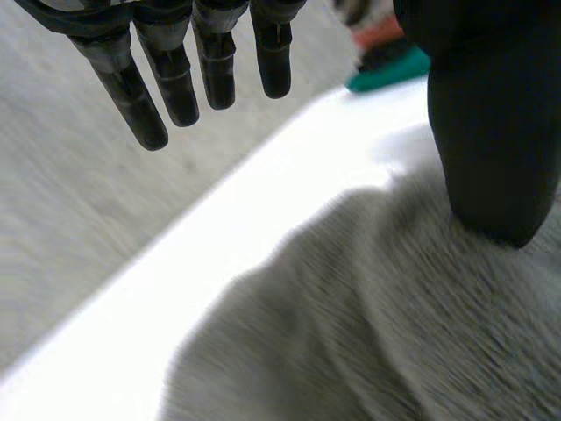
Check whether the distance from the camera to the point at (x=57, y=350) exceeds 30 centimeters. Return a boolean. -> true
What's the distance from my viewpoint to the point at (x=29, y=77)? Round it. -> 56 centimeters
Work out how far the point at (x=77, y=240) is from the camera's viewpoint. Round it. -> 61 centimeters
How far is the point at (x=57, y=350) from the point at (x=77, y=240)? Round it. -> 19 centimeters
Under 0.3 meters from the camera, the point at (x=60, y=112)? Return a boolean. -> false
